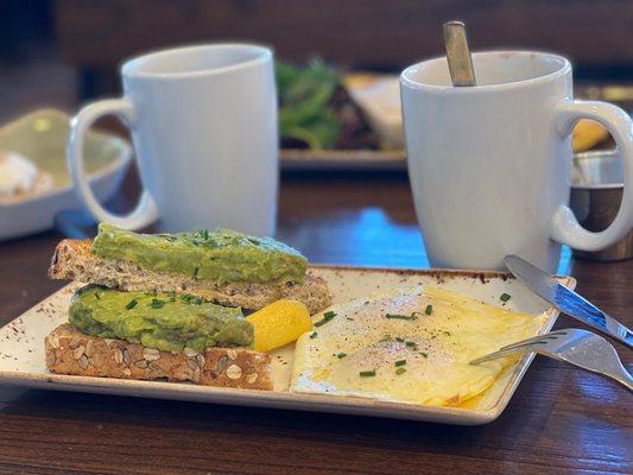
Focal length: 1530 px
The z-distance from the camera to the metal fork near <571, 353> is 62.8 centimeters.
The fried egg near <409, 346> is at a depth of 65.2 centimeters.
A straight line from the multigrain bread slice near <163, 282> to the small metal container near <599, 200> would be 23.8 centimeters long.
distance from the white ceramic mug near <194, 139> to the fried egg near <409, 346> is roughly 22.6 centimeters
The camera is separated from the multigrain bread slice near <163, 282> by 69.7 centimeters.
The small metal container near <599, 200> lies at roughly 78.9 centimeters from the camera.
The z-distance from the camera to the white ceramic mug near <194, 139> is 82.6 centimeters.
